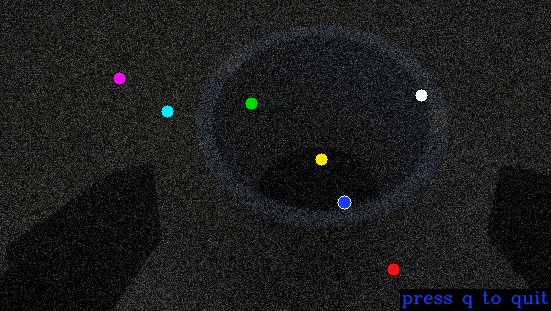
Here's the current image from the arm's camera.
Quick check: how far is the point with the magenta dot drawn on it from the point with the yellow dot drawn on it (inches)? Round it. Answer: 7
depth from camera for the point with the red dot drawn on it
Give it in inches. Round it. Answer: 7
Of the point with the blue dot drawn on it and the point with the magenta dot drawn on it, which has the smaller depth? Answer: point with the blue dot drawn on it
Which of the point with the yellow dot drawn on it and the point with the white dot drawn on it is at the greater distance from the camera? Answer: point with the yellow dot drawn on it
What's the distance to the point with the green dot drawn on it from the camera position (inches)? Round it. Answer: 6
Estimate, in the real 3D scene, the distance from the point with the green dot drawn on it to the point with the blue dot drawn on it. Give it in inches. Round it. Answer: 3
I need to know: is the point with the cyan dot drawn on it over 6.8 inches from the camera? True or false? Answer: true
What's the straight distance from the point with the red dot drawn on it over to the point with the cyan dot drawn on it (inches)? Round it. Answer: 7
